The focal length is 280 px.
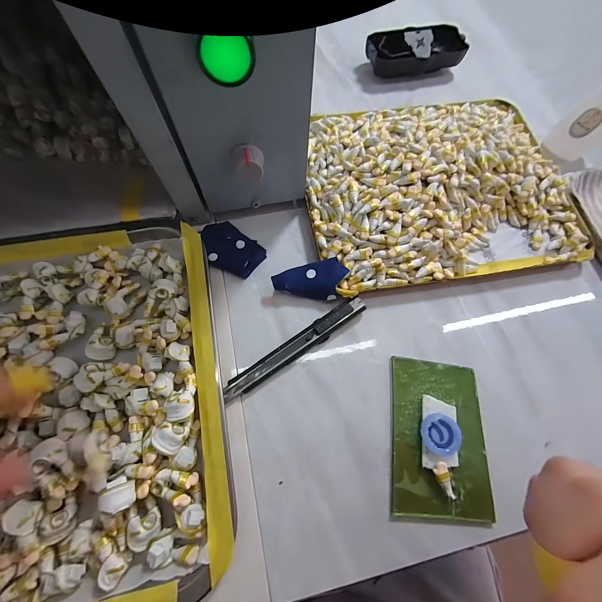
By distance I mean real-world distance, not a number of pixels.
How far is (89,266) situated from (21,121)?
0.527ft

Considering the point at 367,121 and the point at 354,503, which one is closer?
the point at 354,503

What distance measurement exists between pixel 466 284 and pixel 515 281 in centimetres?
4.3

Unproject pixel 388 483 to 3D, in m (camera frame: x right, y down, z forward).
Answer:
(0.061, 0.127, 0.198)

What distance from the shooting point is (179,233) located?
23.8 centimetres

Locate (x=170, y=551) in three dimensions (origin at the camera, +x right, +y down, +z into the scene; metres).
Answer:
(-0.080, 0.154, 0.174)

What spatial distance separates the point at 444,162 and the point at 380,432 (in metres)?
0.23

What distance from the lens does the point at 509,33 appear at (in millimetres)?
377

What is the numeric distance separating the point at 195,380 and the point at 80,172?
22.0 centimetres

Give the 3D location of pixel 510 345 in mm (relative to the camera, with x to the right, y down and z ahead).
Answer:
(172, 37, 233)

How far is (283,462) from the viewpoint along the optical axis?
20.1 centimetres

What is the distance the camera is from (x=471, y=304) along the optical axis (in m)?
0.25

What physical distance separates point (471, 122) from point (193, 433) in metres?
0.37

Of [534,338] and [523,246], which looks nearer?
[534,338]

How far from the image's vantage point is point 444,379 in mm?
218

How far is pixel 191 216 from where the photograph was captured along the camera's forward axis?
25.1 centimetres

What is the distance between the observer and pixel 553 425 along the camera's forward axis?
21.3 centimetres

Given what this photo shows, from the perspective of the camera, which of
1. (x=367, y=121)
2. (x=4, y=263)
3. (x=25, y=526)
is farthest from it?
(x=367, y=121)

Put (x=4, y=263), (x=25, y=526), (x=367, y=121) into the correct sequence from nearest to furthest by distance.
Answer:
(x=25, y=526) → (x=4, y=263) → (x=367, y=121)

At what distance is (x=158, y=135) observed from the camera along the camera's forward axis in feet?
0.58

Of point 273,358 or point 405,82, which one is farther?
point 405,82

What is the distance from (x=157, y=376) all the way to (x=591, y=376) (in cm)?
33.4

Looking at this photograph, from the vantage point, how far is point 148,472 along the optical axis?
17.7 centimetres
